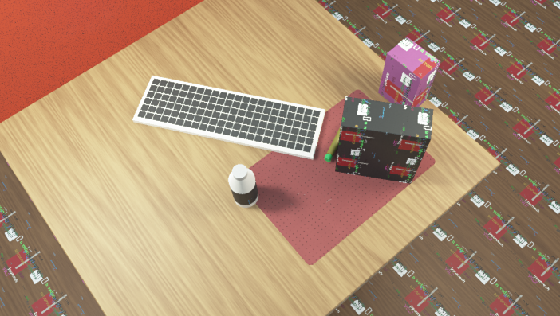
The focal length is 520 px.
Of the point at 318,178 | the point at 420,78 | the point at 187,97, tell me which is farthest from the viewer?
the point at 187,97

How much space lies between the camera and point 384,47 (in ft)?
7.001

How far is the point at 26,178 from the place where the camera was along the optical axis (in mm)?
1189

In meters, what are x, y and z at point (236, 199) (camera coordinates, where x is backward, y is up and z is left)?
(-1.106, -0.087, 0.092)

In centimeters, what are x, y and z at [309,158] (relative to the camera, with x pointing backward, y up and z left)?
(-117.9, -0.2, -6.6)

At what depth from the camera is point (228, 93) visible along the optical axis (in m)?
1.249

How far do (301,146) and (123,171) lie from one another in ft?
1.329

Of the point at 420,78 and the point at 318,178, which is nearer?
the point at 420,78

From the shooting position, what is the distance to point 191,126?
1213mm

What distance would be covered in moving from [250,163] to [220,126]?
0.375ft

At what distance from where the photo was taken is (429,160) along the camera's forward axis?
1.167 metres

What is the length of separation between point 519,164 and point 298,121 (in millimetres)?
1067

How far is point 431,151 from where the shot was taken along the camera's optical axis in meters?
1.178

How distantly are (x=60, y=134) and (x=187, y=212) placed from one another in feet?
1.229

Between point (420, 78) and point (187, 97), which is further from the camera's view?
point (187, 97)

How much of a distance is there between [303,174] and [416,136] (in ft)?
0.966

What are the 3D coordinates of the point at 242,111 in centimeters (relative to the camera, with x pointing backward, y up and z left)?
(-122.6, 11.0, 8.7)

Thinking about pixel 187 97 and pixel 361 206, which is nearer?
pixel 361 206

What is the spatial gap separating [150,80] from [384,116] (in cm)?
60.1

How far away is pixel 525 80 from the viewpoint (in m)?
2.034

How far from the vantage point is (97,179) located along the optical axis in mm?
1181

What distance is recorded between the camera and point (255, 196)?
3.651ft

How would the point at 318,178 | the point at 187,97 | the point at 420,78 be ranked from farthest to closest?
the point at 187,97, the point at 318,178, the point at 420,78
